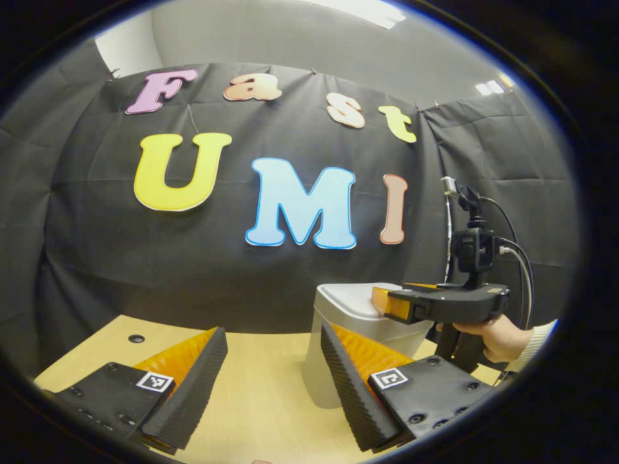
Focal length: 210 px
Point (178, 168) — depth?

22.1 in

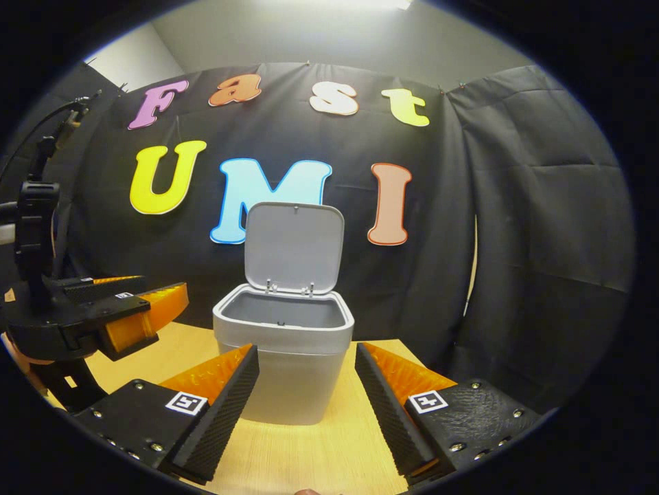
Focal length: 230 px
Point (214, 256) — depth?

23.2 in

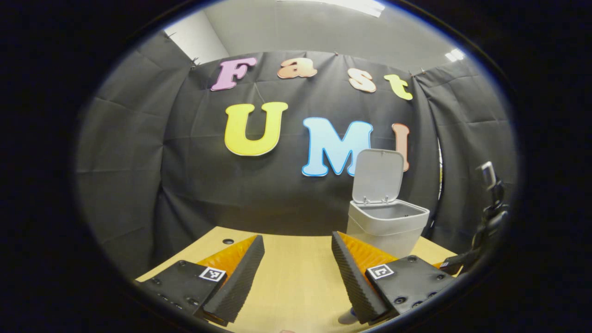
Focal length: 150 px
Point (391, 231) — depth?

11.1 in

